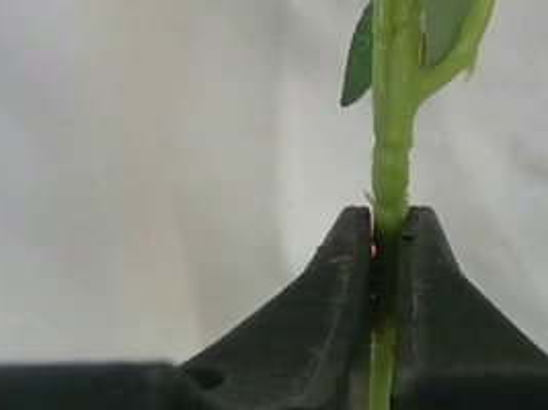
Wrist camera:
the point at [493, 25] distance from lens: 189 millimetres.
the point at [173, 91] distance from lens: 222 millimetres.
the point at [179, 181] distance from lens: 230 millimetres.
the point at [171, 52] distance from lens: 219 millimetres.
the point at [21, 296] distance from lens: 258 millimetres.
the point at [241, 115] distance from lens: 218 millimetres.
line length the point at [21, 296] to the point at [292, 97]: 105 millimetres.
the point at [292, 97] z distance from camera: 212 millimetres.
